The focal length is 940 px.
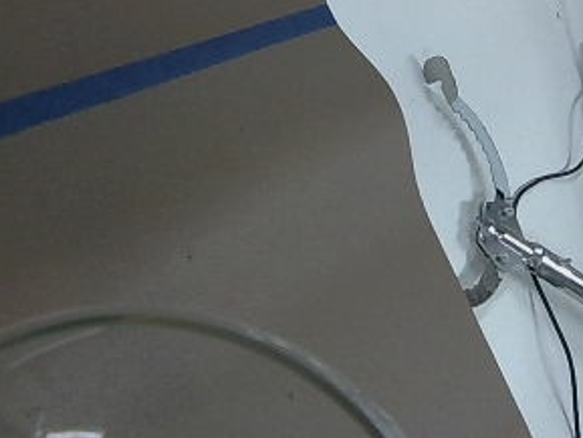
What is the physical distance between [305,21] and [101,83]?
4.30 inches

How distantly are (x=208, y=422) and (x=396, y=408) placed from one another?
94 mm

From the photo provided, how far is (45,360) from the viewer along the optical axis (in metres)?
0.265

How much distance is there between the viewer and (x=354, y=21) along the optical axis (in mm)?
592

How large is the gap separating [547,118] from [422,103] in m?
0.165

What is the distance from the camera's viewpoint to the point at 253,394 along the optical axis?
0.309 metres

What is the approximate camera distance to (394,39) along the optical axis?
616mm

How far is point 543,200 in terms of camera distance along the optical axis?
69.6cm

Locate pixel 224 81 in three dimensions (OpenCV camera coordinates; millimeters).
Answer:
(-24, -50, 345)

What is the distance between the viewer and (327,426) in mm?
328

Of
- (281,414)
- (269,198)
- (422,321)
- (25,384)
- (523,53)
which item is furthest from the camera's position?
(523,53)

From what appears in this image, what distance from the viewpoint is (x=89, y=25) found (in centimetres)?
31.0

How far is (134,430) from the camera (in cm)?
27.5

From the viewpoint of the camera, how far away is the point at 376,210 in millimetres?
384

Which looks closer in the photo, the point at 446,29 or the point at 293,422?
the point at 293,422

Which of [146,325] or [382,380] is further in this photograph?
[382,380]

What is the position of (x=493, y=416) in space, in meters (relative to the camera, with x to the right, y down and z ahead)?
(0.086, 0.084, 0.401)

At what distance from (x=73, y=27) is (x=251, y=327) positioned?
0.114m

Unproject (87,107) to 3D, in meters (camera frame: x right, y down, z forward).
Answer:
(-0.063, -0.035, 0.301)

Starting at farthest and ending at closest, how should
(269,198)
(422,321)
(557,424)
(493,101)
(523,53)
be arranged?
(523,53)
(493,101)
(557,424)
(422,321)
(269,198)

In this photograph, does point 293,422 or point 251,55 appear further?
point 251,55

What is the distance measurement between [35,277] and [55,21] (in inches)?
3.27

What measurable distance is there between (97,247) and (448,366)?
166 mm
